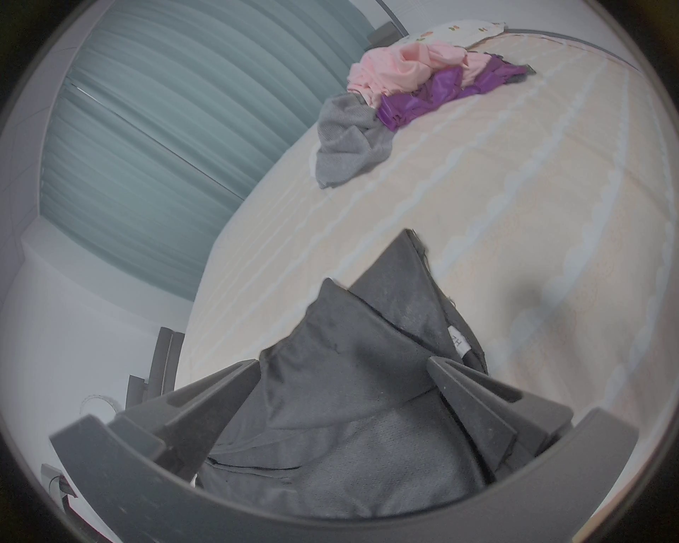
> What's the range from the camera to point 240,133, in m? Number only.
1.031
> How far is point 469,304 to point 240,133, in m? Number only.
1.594
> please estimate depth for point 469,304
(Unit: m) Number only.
0.108
